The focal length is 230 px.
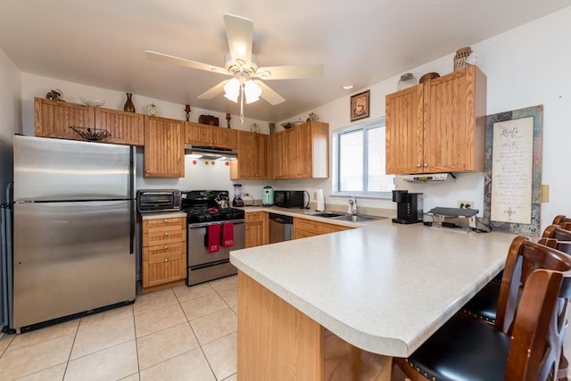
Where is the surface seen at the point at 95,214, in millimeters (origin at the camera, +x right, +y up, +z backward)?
(-1890, -240, -2297)

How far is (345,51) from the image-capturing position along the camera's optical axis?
2.12 m

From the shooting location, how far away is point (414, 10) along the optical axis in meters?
1.61

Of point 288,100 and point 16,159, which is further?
point 288,100

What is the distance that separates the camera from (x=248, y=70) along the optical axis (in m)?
1.79

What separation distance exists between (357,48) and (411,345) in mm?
2280

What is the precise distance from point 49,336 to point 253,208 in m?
2.50

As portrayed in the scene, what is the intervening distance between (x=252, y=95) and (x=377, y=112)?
65.7 inches

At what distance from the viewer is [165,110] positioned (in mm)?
3410

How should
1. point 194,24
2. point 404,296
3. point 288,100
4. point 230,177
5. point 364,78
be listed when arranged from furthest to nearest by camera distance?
point 230,177 → point 288,100 → point 364,78 → point 194,24 → point 404,296

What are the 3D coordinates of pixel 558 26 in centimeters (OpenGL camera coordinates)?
(191, 115, -161)

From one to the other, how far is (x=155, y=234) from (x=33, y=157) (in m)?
1.29

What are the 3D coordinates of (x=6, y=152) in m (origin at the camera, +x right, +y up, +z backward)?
(-2.64, 0.36, -2.18)

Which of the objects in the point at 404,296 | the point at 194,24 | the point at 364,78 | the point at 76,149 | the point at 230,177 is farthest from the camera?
the point at 230,177

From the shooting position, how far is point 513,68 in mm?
1803

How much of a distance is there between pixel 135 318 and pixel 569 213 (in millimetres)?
3652

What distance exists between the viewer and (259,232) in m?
3.62

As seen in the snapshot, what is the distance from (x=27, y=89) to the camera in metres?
2.58

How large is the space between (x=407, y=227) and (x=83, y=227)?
304 centimetres

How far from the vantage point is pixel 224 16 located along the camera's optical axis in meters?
1.27

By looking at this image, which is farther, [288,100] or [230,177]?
[230,177]

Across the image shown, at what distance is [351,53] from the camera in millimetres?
2164

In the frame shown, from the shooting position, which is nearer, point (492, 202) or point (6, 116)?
point (492, 202)
